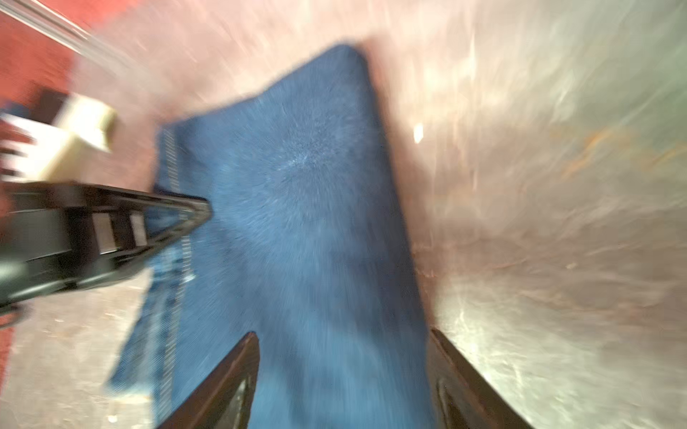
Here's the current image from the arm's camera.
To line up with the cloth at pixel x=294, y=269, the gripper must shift left.
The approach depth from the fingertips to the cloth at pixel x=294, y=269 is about 6.9 cm.
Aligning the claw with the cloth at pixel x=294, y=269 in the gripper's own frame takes 2.8 cm left and 2.1 cm down.
